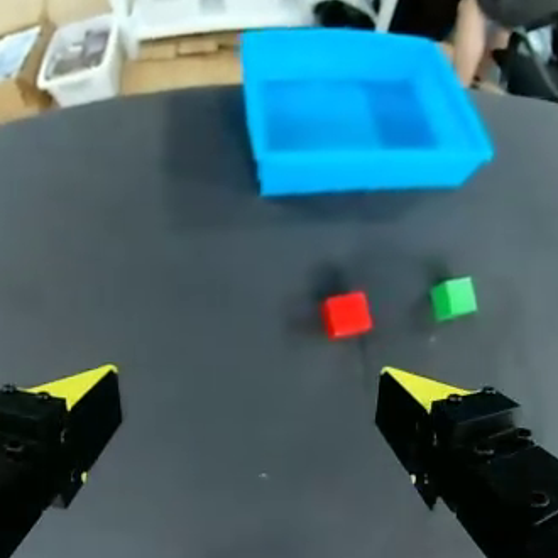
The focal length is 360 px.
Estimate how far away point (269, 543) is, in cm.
22.1
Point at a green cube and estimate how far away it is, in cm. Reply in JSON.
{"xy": [454, 298], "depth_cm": 26.9}
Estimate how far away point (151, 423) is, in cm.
25.6
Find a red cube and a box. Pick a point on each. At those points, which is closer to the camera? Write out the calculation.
Red cube: pixel (349, 315), depth ≈ 26.4 cm
Box: pixel (361, 131), depth ≈ 36.0 cm
Compare the depths: 26.4 < 36.0
Answer: red cube
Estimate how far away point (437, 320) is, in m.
0.290
